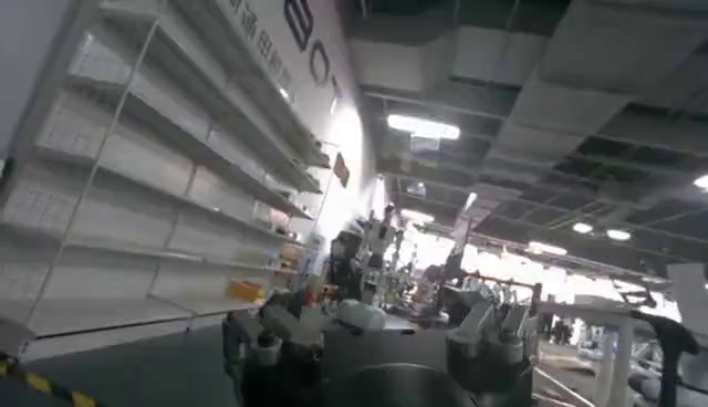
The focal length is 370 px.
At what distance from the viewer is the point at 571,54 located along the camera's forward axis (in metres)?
3.248

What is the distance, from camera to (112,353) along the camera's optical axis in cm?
163.3

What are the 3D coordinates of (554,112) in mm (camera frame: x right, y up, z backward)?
(2347, 1176, -4350)

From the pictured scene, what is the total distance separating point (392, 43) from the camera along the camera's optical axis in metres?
4.482

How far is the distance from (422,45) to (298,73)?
1644 mm

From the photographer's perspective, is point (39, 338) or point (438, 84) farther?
point (438, 84)

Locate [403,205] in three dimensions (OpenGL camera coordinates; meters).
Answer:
(1.092, 0.136, -8.976)

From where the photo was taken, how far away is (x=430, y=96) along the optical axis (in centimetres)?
565.3

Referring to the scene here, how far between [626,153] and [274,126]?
5.023 m

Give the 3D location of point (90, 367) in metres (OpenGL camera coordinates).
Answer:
(-1.056, -0.617, -1.426)

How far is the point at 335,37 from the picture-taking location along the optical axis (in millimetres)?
4376

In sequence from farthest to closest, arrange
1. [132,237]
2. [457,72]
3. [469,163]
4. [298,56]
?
1. [469,163]
2. [457,72]
3. [298,56]
4. [132,237]

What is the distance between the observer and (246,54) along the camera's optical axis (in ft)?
7.294

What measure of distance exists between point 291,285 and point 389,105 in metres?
3.658

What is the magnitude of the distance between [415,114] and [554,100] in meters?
2.759

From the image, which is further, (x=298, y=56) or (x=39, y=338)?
(x=298, y=56)

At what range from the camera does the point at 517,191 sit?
25.528ft

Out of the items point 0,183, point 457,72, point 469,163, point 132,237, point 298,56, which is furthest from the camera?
point 469,163

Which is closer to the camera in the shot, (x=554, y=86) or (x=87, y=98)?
(x=87, y=98)

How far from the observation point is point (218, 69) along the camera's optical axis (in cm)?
235.8

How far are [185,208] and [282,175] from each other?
1.418 metres

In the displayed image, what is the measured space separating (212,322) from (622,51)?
391.1 cm

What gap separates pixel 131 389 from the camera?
1.329m
